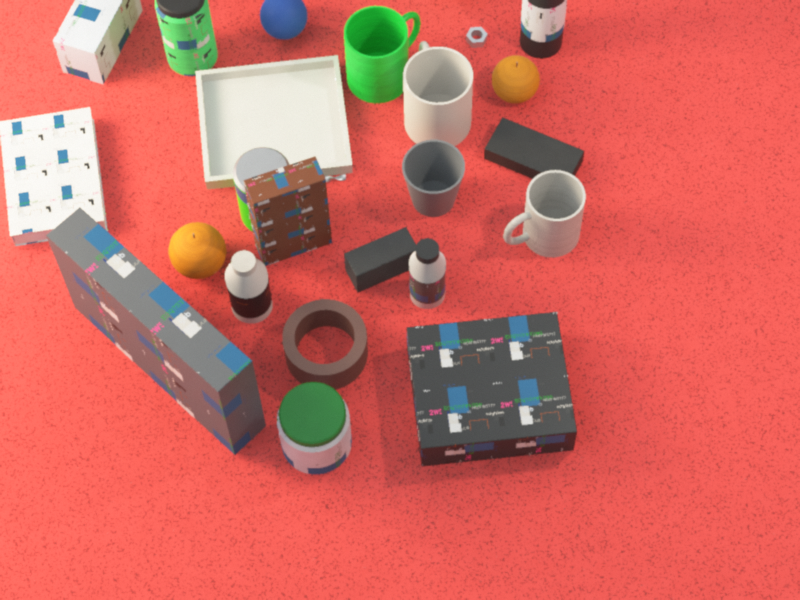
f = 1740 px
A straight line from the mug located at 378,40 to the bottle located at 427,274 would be 1.3 ft long.
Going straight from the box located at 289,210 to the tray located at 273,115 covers 0.8 ft.
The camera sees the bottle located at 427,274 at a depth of 7.1 ft.
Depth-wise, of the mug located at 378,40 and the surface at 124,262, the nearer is the surface at 124,262.
